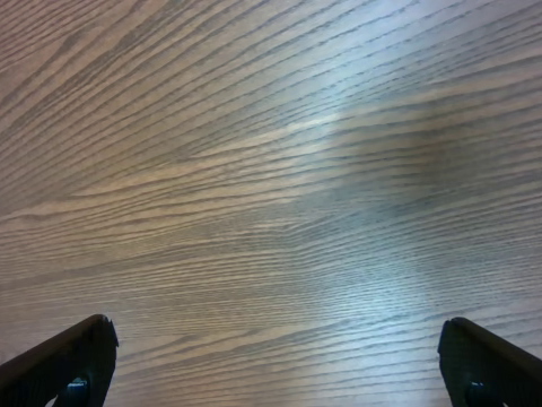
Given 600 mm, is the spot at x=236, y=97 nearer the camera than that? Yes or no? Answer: yes
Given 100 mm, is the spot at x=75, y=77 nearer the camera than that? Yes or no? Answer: no
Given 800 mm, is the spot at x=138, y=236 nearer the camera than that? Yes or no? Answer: yes
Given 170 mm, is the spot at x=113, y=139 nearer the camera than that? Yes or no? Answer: no
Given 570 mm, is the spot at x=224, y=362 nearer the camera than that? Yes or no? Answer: yes
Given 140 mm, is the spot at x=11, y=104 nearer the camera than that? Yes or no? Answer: no
